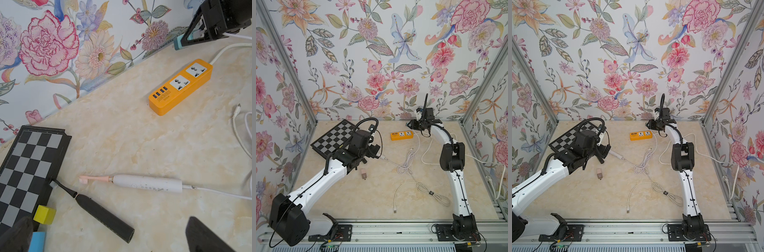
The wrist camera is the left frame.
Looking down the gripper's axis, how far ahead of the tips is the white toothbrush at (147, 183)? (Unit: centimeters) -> 17.5cm.
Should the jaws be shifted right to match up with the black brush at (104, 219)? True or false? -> False.
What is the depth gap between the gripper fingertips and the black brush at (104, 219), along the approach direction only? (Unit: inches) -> 5.5in.
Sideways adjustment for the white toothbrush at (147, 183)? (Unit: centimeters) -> 7.4cm right.
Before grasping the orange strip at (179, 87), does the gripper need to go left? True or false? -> False.
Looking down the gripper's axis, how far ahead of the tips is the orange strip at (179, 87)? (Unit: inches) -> 12.5in.
